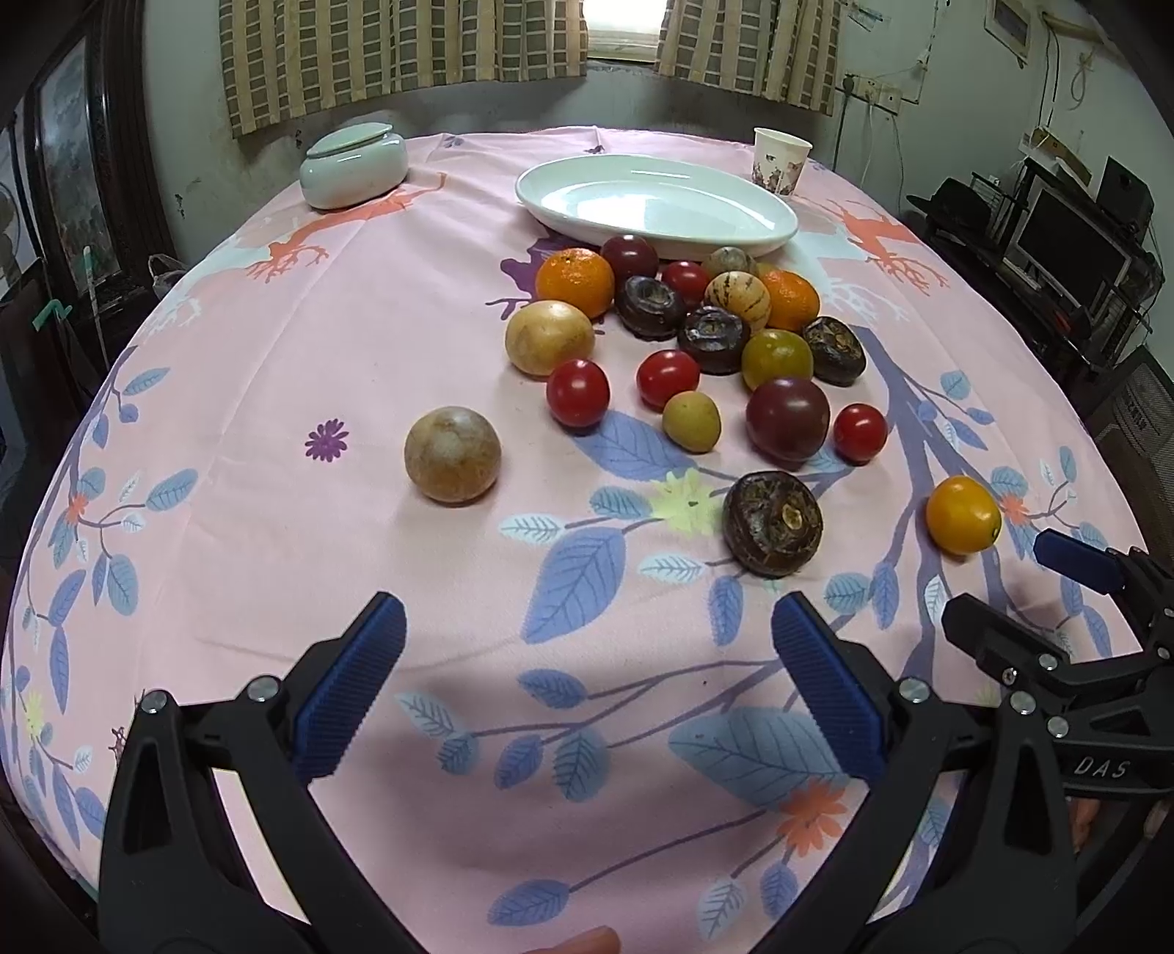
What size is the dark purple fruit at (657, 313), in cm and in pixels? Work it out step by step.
True size: about 4.2 cm
Endpoints: (616, 292), (680, 325)
Size in pixels = sqrt((680 - 616)^2 + (325 - 292)^2) = 72 px
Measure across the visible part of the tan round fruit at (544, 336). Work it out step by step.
True size: about 4.4 cm
Endpoints: (508, 354), (586, 317)
Size in pixels = sqrt((586 - 508)^2 + (354 - 317)^2) = 86 px
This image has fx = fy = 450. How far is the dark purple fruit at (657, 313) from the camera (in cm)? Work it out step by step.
Depth = focal length * true size / size in pixels = 450 * 4.2 / 72 = 26.2 cm
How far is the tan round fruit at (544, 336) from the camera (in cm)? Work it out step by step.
Depth = focal length * true size / size in pixels = 450 * 4.4 / 86 = 23.0 cm
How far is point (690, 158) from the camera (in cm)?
50.0
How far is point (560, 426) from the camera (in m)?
0.21
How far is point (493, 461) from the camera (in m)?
0.18
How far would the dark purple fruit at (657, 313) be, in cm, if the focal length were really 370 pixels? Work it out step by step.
Depth = focal length * true size / size in pixels = 370 * 4.2 / 72 = 21.6 cm
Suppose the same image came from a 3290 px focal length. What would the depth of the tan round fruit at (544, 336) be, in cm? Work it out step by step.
Depth = focal length * true size / size in pixels = 3290 * 4.4 / 86 = 168.3 cm
